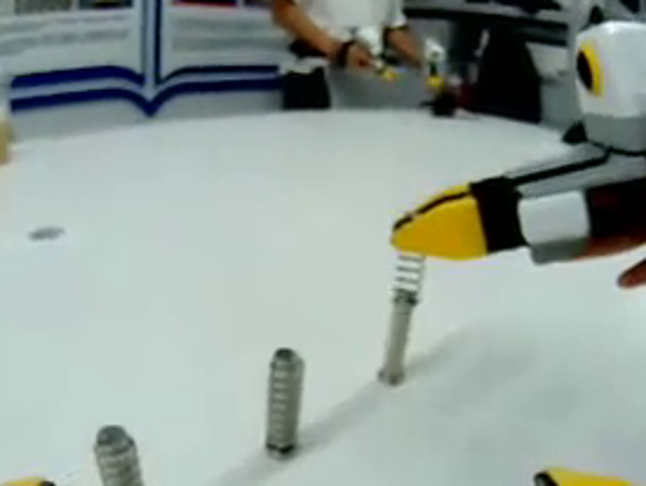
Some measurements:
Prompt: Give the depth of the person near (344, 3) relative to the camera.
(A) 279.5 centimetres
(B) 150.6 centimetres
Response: (B)

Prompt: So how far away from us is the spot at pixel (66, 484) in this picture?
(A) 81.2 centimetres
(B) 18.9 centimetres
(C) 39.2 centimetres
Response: (B)

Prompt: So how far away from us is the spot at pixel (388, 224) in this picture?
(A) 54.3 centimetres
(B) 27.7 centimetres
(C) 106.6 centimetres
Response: (A)

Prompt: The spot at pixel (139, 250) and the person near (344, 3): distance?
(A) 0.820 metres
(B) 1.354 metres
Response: (B)

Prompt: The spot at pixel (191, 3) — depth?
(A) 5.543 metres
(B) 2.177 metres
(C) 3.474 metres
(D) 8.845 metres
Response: (B)

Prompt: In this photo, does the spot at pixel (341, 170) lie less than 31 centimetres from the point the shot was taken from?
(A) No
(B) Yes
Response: (A)

